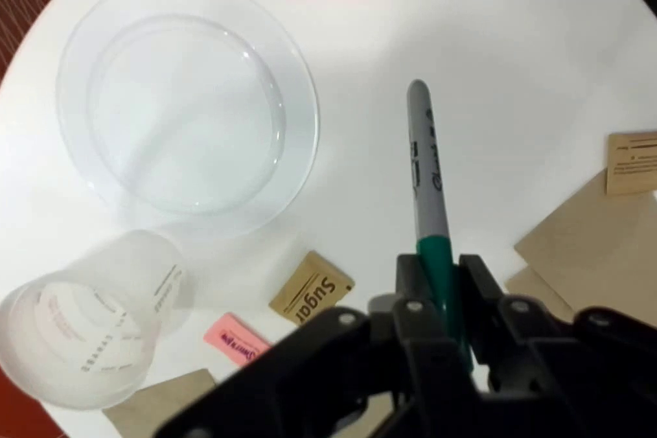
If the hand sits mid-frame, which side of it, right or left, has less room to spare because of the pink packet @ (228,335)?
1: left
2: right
1
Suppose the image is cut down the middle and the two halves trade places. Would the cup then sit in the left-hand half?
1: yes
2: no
2
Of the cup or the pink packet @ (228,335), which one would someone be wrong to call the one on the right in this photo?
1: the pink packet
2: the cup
2
